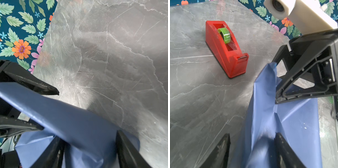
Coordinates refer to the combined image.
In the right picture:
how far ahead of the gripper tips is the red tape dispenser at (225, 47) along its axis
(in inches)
8 inches

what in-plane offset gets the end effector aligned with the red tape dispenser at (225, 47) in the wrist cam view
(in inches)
Left: 3 inches, up: 2 inches

